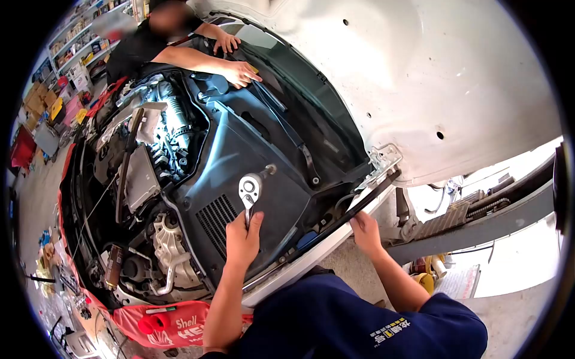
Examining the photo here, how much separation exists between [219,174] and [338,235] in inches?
19.33

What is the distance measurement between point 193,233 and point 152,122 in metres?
0.42

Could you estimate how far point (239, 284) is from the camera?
0.32 m

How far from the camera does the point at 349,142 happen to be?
2.303 ft

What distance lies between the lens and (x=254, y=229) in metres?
0.34

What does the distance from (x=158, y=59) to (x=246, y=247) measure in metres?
0.91

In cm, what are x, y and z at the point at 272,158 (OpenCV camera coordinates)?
(-4.7, -9.6, 58.2)

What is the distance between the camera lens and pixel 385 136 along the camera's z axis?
1.085ft

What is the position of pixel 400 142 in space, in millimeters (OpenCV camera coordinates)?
(213, -88, 290)

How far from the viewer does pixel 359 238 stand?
0.41 meters

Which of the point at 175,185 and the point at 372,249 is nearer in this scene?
the point at 372,249

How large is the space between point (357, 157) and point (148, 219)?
2.708ft

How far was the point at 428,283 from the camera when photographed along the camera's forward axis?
140.0 centimetres

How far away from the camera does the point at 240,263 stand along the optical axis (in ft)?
1.05

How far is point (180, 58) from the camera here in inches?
21.30

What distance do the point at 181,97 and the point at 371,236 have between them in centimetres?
97.0

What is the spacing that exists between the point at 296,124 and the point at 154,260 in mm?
1105

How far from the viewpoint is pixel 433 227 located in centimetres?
117.3

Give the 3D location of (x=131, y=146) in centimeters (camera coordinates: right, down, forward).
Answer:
(-56.3, -15.2, 47.5)
